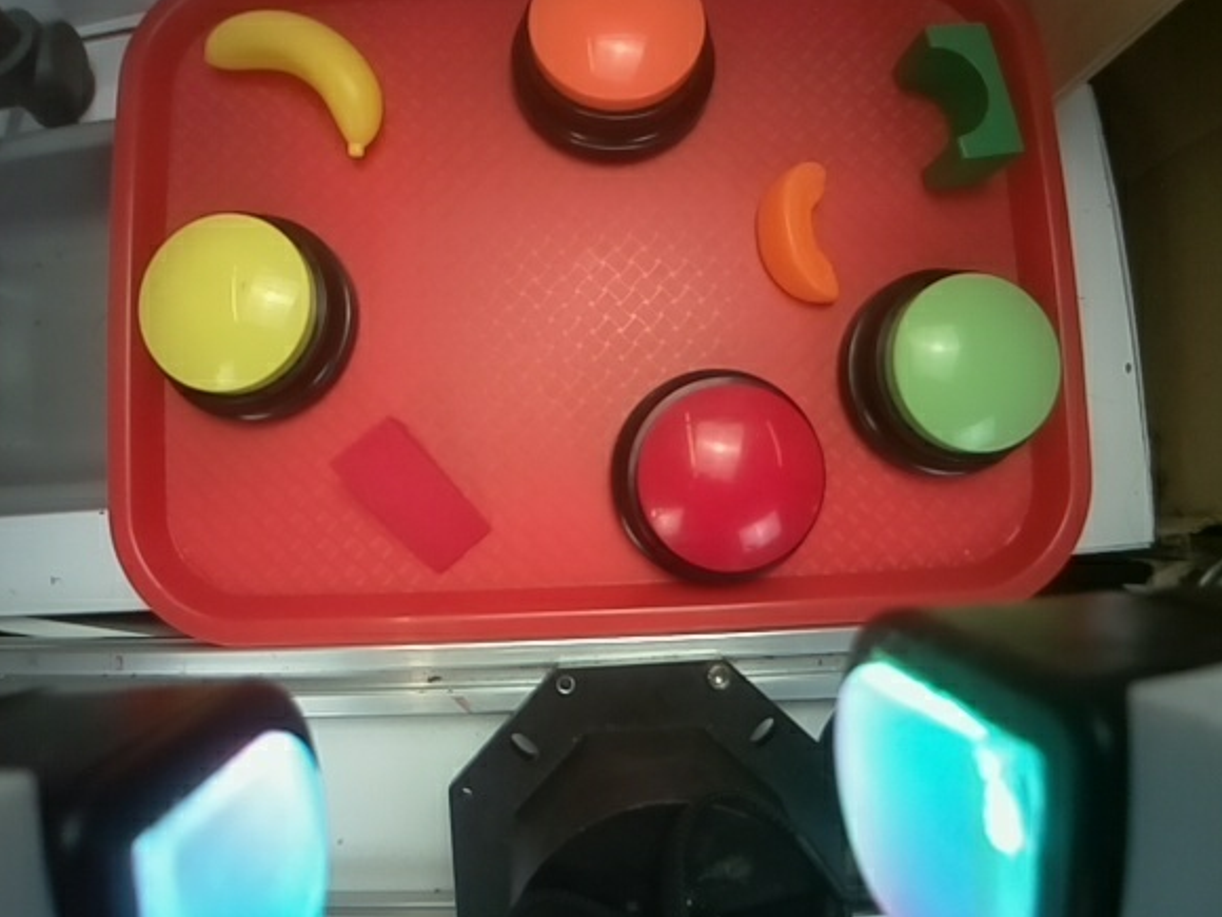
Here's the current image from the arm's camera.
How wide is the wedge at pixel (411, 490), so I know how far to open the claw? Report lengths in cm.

3.2 centimetres

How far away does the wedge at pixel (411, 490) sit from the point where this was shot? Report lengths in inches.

10.9 inches

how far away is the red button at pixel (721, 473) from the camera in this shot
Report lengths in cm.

26.3 centimetres

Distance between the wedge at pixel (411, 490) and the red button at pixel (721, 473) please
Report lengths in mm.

122 millimetres

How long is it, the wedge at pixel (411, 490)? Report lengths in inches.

2.5 inches

